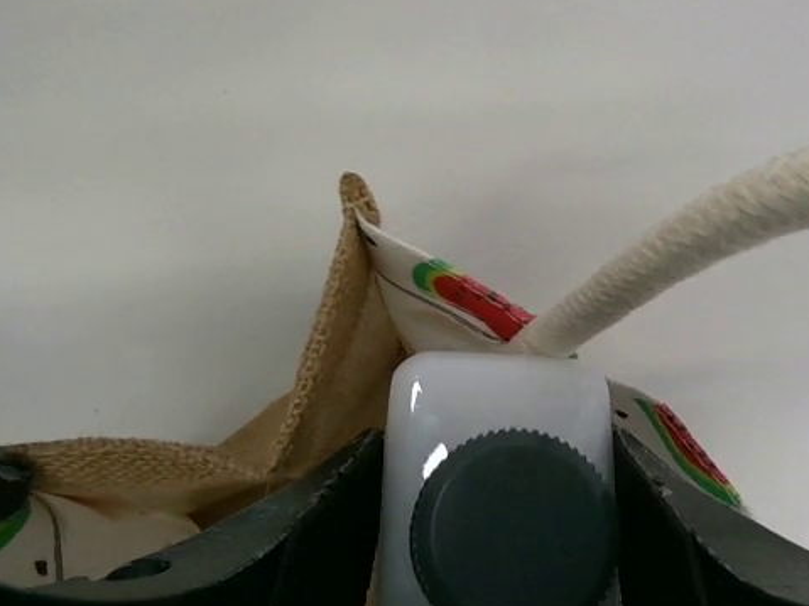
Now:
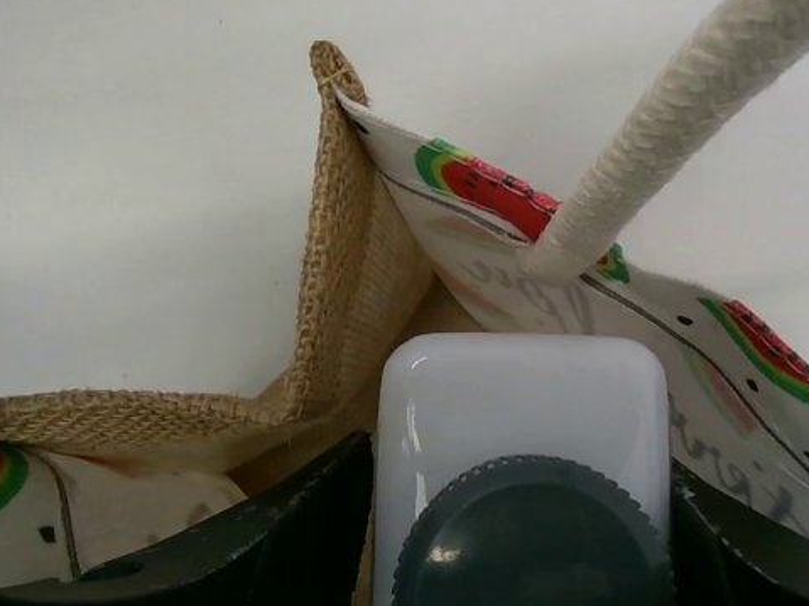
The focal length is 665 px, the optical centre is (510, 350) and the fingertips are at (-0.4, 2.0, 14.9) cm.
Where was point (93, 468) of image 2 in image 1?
[81, 509]
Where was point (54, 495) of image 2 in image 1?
[50, 532]
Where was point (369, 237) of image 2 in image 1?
[358, 324]
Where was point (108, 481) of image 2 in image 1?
[93, 521]
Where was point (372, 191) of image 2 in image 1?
[367, 287]
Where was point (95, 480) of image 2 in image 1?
[82, 519]
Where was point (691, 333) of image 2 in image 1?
[625, 424]
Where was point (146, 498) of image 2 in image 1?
[123, 537]
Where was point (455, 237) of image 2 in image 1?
[430, 325]
